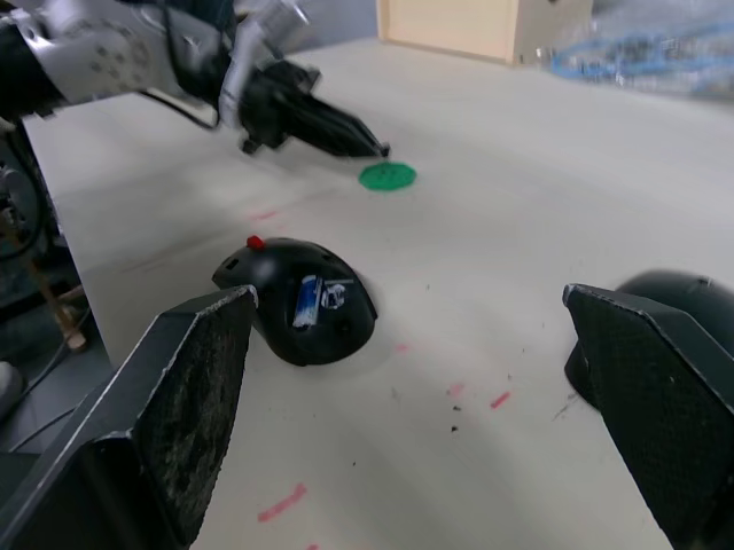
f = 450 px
the point at [59, 102] depth value = 297mm
more distant: the point at [100, 309] or the point at [203, 480] = The point at [100, 309]
relative depth the point at [205, 207] wrt the point at [189, 20] = 65mm
camera proximity the point at [579, 76] vs the point at [272, 164] = The point at [272, 164]
3D dist the point at [205, 207] to the point at [189, 20] = 133mm
the point at [100, 309] ↔ the point at [579, 76] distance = 548mm
